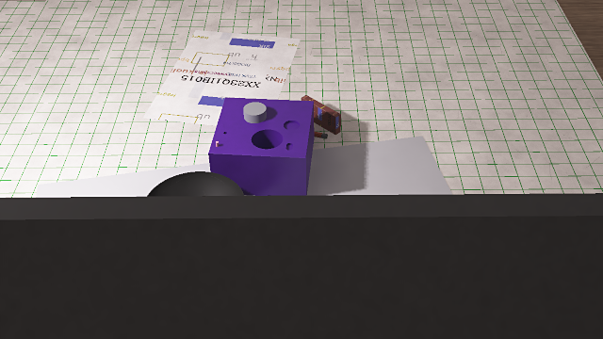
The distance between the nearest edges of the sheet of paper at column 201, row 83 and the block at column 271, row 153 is 2 centimetres.
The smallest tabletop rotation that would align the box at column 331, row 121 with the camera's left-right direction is 45°.
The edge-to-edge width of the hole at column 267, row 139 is 5 centimetres.
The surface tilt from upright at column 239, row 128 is 90°.
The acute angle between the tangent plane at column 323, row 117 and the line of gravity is 1°.
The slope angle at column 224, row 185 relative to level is 59°.
